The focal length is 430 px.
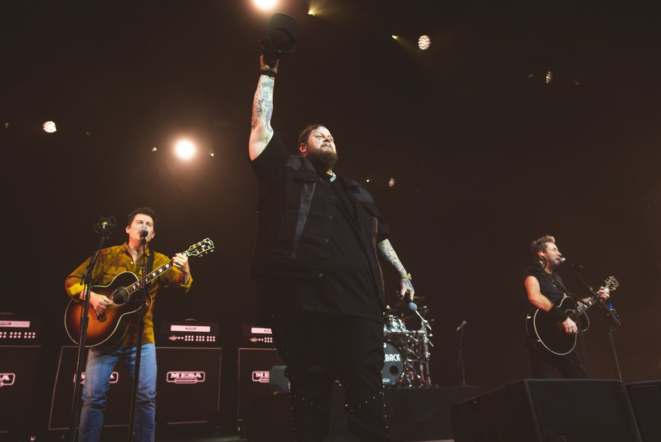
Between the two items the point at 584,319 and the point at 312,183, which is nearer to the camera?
the point at 312,183

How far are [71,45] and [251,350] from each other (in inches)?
199

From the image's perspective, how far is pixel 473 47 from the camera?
5609 mm

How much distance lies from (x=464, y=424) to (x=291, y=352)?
1.08 meters

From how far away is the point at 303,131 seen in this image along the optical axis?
2613 mm

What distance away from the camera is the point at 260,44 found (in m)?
2.09

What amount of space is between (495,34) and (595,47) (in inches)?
47.1

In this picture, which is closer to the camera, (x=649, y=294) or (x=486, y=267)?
(x=649, y=294)

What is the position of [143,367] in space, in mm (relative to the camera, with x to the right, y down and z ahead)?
(-1403, 1097, 3264)

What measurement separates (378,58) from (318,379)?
4.97m

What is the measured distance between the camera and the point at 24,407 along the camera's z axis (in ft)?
18.0

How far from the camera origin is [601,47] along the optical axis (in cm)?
528

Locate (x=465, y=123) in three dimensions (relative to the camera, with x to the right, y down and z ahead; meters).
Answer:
(2.13, -1.54, 6.85)

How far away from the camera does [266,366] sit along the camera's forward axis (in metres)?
7.22

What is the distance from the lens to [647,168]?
615 cm

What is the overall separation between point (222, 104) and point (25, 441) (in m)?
5.11

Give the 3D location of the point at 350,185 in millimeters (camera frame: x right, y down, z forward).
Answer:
(108, -191, 2338)

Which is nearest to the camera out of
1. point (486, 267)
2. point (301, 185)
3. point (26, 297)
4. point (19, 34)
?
point (301, 185)

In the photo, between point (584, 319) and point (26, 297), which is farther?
point (26, 297)

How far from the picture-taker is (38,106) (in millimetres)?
6047

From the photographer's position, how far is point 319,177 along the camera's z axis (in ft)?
7.20

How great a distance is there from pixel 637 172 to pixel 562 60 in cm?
208

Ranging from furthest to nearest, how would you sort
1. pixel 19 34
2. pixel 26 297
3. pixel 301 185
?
pixel 26 297, pixel 19 34, pixel 301 185
